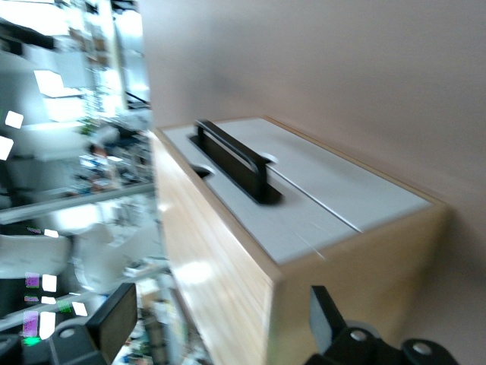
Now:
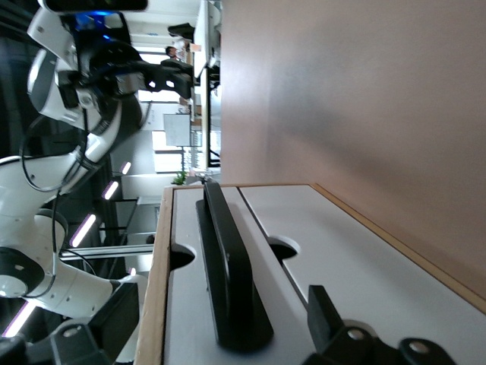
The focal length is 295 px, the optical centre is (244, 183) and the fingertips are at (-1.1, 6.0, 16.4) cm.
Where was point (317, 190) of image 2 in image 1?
[268, 120]
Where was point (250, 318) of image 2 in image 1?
[267, 191]
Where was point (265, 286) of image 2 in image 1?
[268, 179]
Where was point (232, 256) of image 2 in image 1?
[256, 160]
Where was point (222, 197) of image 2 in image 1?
[218, 128]
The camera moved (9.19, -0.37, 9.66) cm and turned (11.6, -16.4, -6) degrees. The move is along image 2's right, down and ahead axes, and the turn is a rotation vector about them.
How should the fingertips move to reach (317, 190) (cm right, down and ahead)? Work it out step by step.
Same point in image 1: (268, 120)
Lens distortion: small
Without the rotation = (268, 120) rotated by (-11.6, 16.4, 6) degrees = (360, 186)
Shift in x = 360 - 317 = 43 px
Pixels from centre = 360 - 244 = 116 px
Depth = (focal length · move right - pixels from centre · move ahead) / shift = (295 · 9.19 - 116 · 9.66) / 43 = (2711.05 - 1120.56) / 43 = 1590.49 / 43 = 37.0 cm
Right of the camera = (x - centre x) · depth / focal length = (317 - 244) · 37.0 / 295 = 9.2 cm
Down from the camera = (y - centre y) · depth / focal length = (190 - 183) · 37.0 / 295 = 0.9 cm
Offset = (right, down, depth) - fingertips = (9.2, 0.9, 37.0) - (-1.1, 6.0, 16.4) = (10.3, -5.1, 20.6) cm
Between the fingers? no
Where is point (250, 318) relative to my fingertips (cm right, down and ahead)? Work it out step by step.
Same point in image 1: (267, 191)
Lens distortion: small
Without the rotation = (267, 191) rotated by (-11.6, 16.4, 6) degrees = (354, 262)
Shift in x = 354 - 250 = 104 px
Pixels from centre = 354 - 244 = 110 px
Depth = (focal length · move right - pixels from centre · move ahead) / shift = (295 · 9.19 - 110 · 9.66) / 104 = (2711.05 - 1062.6) / 104 = 1648.45 / 104 = 15.9 cm
Right of the camera = (x - centre x) · depth / focal length = (250 - 244) · 15.9 / 295 = 0.3 cm
Down from the camera = (y - centre y) · depth / focal length = (318 - 183) · 15.9 / 295 = 7.3 cm
Offset = (right, down, depth) - fingertips = (0.3, 7.3, 15.9) - (-1.1, 6.0, 16.4) = (1.4, 1.3, -0.5) cm
Between the fingers? maybe
